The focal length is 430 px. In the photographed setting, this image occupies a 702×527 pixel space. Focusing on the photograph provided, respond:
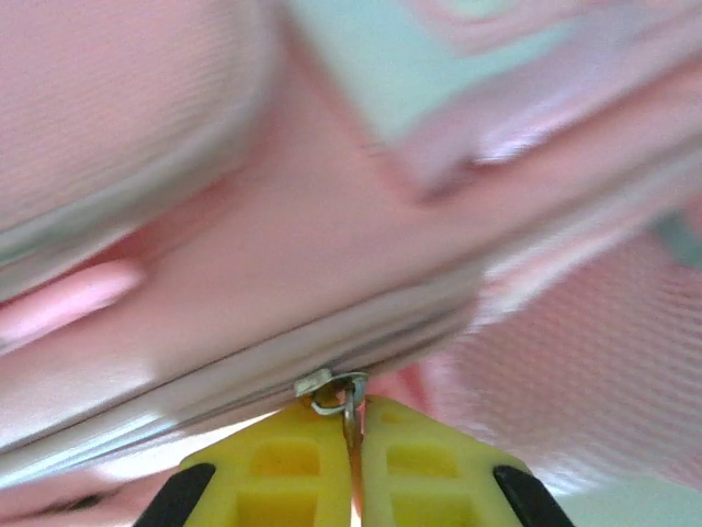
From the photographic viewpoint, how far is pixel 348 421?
0.079m

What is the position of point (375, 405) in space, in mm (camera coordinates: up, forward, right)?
(-28, 85, 5)

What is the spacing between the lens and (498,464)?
2.52 inches

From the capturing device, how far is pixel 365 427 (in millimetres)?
76

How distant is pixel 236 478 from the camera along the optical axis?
61 millimetres

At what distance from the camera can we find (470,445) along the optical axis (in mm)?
70

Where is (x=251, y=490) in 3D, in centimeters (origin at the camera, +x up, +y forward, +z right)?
(-3.1, 5.9, -1.3)

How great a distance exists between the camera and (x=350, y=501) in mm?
61

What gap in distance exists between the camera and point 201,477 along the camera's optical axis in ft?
0.200

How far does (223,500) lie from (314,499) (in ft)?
0.039

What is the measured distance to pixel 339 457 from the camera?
0.218 feet

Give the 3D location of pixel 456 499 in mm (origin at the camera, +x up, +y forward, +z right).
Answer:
(-33, 59, 15)

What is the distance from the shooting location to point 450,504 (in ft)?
0.195
